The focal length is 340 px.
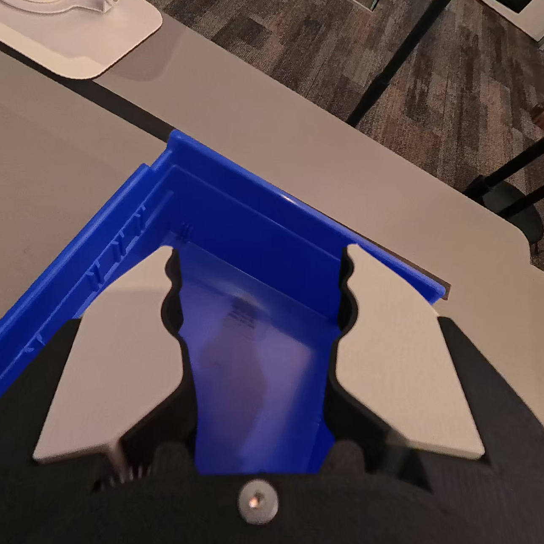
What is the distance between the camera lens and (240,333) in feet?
0.919

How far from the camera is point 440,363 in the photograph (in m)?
0.079

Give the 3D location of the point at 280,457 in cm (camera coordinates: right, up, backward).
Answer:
(0.6, -13.6, -25.5)

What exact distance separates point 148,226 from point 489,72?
10.058ft

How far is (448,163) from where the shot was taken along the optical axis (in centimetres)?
178.5

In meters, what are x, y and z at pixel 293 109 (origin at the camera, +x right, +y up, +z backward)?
(0.025, 0.203, -0.418)

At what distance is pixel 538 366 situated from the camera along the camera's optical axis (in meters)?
0.437

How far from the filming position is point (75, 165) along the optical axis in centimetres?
28.8

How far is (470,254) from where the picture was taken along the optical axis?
16.82 inches

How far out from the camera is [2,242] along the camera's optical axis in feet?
0.803

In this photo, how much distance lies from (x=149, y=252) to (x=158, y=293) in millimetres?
183

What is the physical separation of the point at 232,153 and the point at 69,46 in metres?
0.192

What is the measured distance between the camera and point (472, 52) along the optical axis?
2476mm

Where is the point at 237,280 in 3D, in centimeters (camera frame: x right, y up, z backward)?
(-3.1, -0.7, -29.7)

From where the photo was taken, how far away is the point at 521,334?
0.401m

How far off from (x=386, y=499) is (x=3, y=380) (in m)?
0.178

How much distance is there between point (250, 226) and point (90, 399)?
0.639 feet
